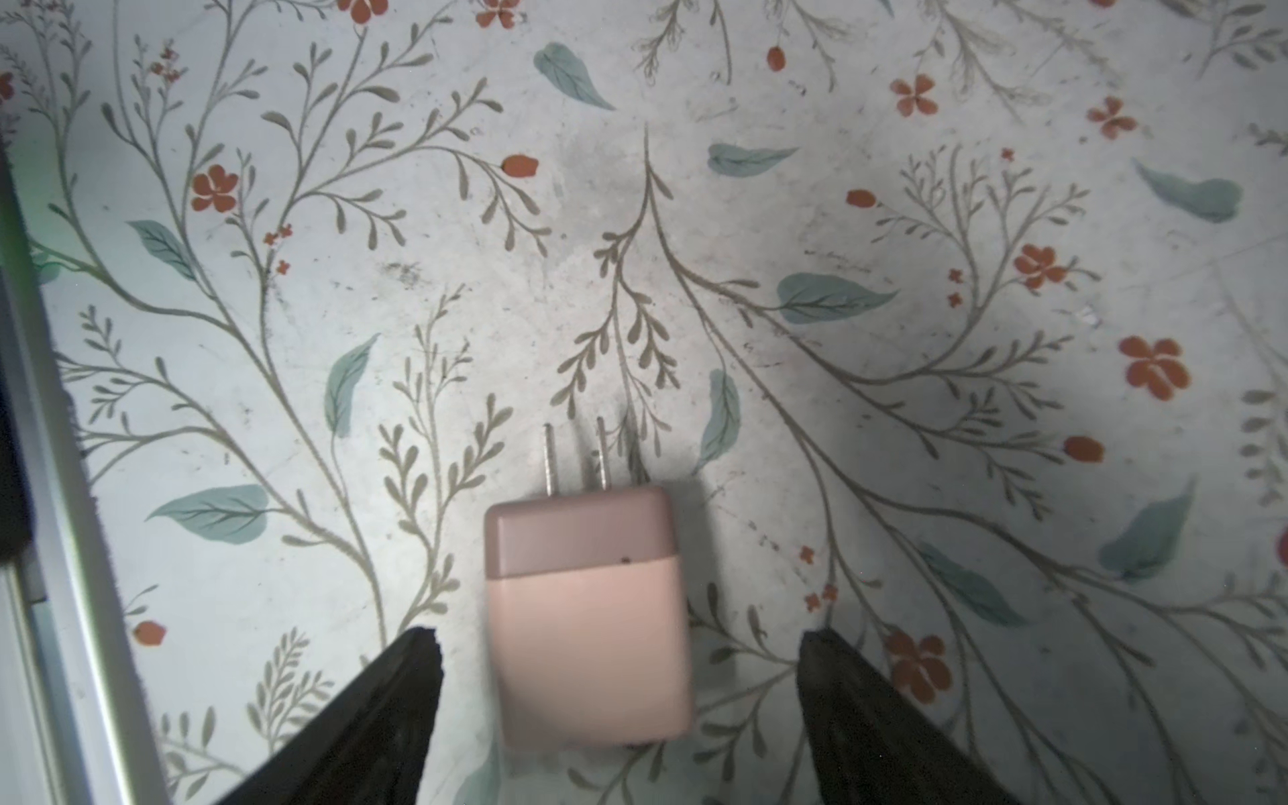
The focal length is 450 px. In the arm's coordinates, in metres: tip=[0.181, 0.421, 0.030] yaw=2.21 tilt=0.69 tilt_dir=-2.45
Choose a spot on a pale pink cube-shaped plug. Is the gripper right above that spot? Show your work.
Pale pink cube-shaped plug: pixel (589, 626)
Spot straight below the gripper: (632, 655)
Offset right in the image ≈ -0.009 m
Offset up in the image ≈ 0.005 m
Image right, in the arm's axes = (cos(yaw), sin(yaw)) = (cos(2.21), sin(2.21)) = (-0.597, 0.803)
Image up, in the arm's axes = (-sin(yaw), cos(yaw)) = (-0.803, -0.597)
Move = offset right × image right + offset up × image up = -0.009 × (-0.597, 0.803) + 0.005 × (-0.803, -0.597) = (0.001, -0.010) m
Target = tip + move = (0.181, 0.421) + (0.001, -0.010) = (0.182, 0.411) m
Length of the move = √(0.001² + (-0.010)²) = 0.010 m
Lined up (within 0.02 m)? 0.010 < 0.02, so yes
